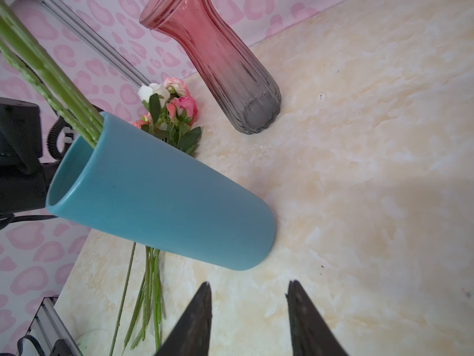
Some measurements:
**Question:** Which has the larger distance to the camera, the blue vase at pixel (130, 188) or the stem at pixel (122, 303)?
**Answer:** the stem

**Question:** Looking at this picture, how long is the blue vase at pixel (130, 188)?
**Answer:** 21.8 centimeters

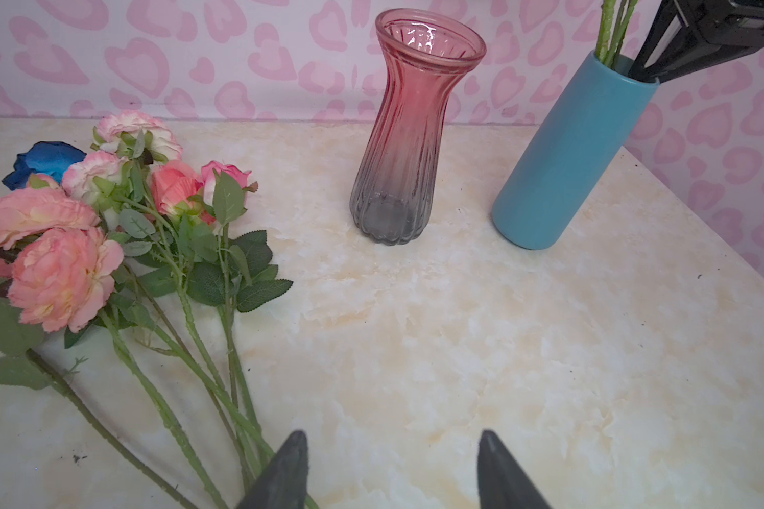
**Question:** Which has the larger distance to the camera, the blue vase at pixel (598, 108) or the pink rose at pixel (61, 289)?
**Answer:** the blue vase

